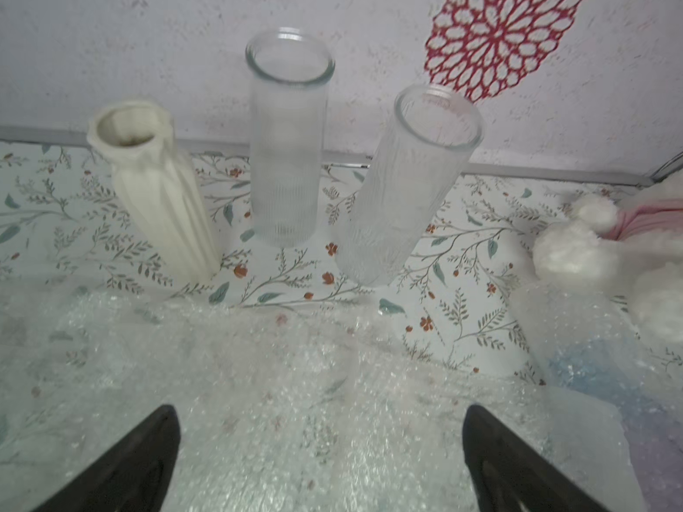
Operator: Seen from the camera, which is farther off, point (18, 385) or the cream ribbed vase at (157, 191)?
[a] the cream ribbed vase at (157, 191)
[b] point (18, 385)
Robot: b
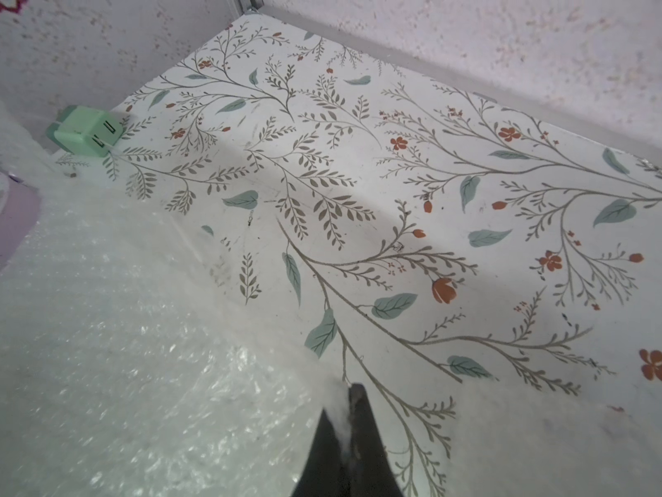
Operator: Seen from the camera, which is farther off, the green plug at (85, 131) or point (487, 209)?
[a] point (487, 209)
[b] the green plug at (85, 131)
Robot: b
